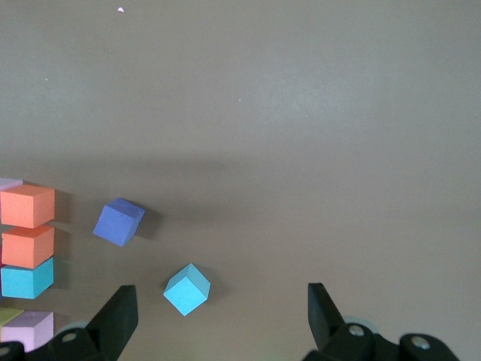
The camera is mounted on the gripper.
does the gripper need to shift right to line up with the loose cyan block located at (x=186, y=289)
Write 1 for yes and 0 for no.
0
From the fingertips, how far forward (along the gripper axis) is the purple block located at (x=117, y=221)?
352mm
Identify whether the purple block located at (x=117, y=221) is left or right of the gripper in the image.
Left
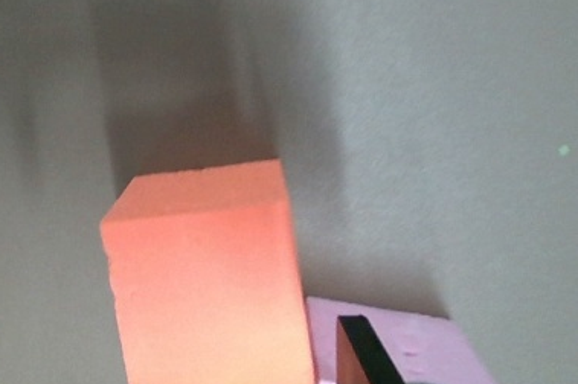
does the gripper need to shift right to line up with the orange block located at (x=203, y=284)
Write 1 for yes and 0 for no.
1
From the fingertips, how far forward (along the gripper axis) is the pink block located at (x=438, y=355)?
31mm
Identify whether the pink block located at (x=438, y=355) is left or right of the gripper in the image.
Right
